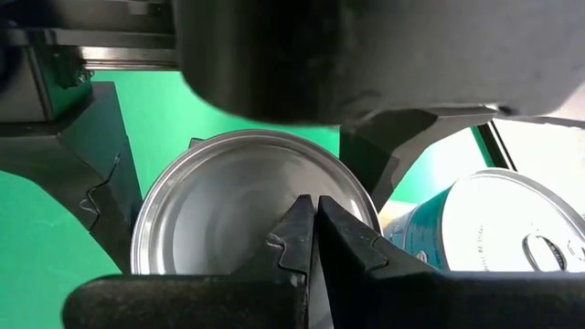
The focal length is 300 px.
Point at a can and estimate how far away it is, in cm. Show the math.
Position in the image: (222, 196)
Edges: (135, 228), (348, 170)
Apparent size = sqrt((348 - 135)^2 + (228 - 170)^2) = 221 px
Real size: about 7.5 cm
Depth = focal length * real size / apparent size = 300 * 7.5 / 221 = 10.2 cm
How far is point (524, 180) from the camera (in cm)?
13.3
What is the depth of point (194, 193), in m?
0.097
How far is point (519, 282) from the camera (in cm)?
3.5
